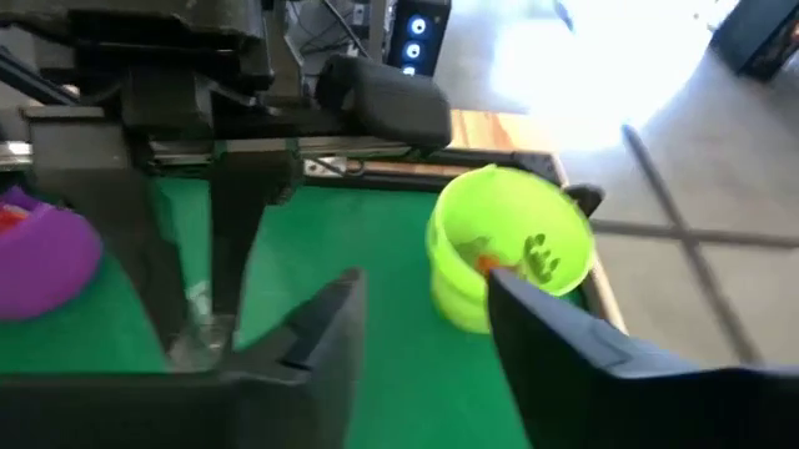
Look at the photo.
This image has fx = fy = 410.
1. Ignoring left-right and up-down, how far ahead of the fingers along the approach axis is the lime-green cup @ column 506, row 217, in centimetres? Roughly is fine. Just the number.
33
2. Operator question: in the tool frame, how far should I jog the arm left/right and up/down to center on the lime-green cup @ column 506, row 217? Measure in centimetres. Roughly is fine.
11 right, 10 down
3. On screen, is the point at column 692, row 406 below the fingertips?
yes
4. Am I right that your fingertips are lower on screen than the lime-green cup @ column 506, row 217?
yes
